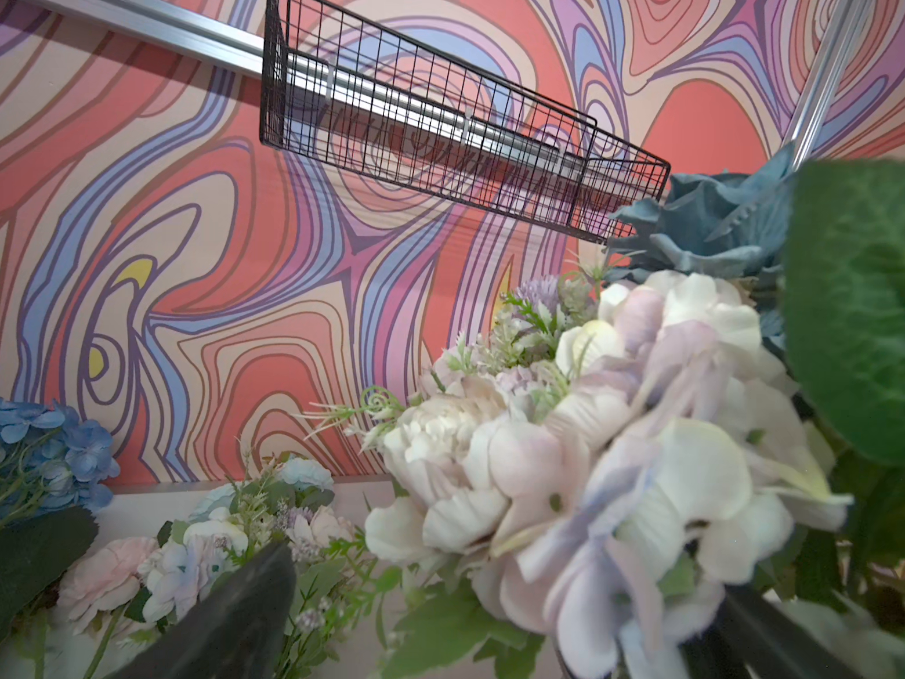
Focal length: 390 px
Which way is the pink bloom at column 101, row 584 from the hand, and how far along each of the hand's axes?
A) 29.9 cm to the left, 21.0 cm down, 13.8 cm forward
B) 29.9 cm to the right, 21.0 cm down, 13.8 cm forward
C) 29.9 cm to the left, 21.0 cm up, 13.8 cm forward
D) 29.9 cm to the right, 21.0 cm up, 13.8 cm forward
Answer:
A)
